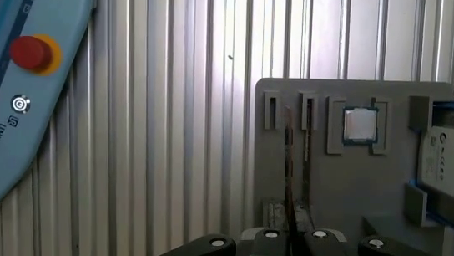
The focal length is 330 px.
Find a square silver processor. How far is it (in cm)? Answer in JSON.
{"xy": [360, 120], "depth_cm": 32.8}
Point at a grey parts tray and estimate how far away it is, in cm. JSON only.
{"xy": [358, 181], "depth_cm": 34.5}
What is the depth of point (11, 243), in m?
0.347
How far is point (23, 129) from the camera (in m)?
0.305
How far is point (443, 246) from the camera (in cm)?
36.3
